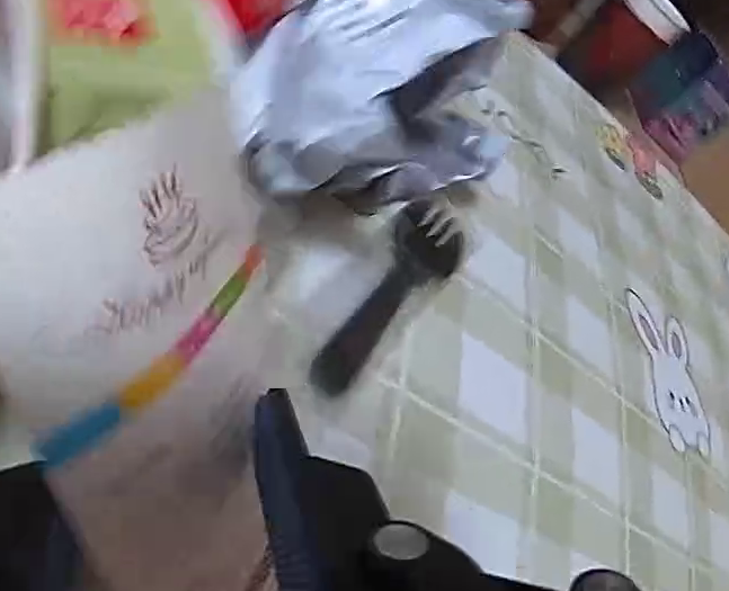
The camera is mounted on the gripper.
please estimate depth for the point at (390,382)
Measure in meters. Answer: ~0.211 meters
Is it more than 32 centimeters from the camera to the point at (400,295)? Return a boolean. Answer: false
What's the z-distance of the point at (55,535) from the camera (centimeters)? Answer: ~8.0 centimeters
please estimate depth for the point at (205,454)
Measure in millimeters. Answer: ~113 millimeters
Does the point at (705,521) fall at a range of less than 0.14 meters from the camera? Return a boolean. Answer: false
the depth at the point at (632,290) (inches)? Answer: ~14.5 inches
